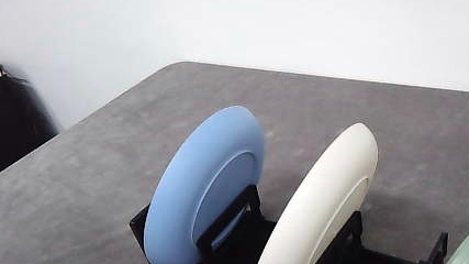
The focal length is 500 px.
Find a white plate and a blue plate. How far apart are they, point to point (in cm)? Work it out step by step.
White plate: at (332, 191), depth ~ 39.5 cm
Blue plate: at (218, 162), depth ~ 48.6 cm
Offset in the image plane ~ 10.2 cm
Depth offset = 48.6 - 39.5 = 9.1 cm
Total distance = sqrt(offset in the image plane**2 + depth offset**2) = sqrt(10.2**2 + 9.1**2) = 13.7 cm
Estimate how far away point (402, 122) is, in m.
0.742
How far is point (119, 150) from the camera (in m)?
0.886
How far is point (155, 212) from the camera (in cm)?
46.5
